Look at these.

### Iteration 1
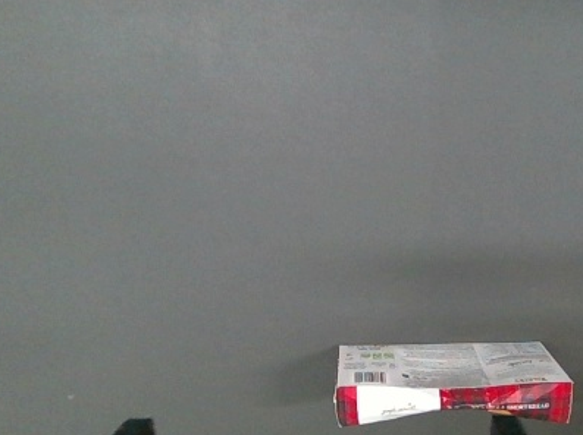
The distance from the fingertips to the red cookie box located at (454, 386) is 15 in.

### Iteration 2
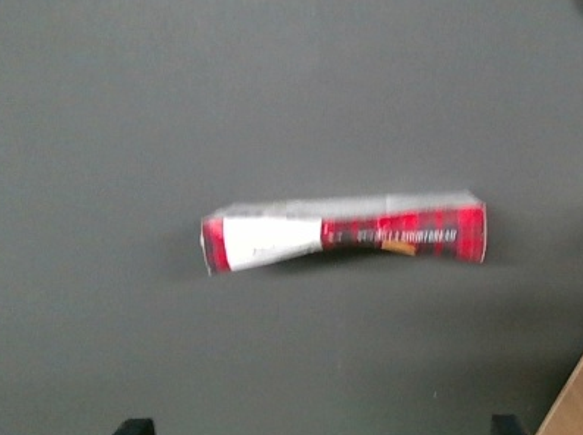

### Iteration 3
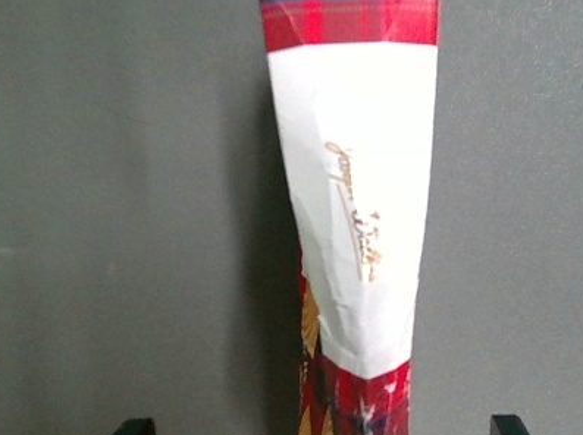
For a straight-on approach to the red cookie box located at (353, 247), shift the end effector 0 in to the right and 2 in up.
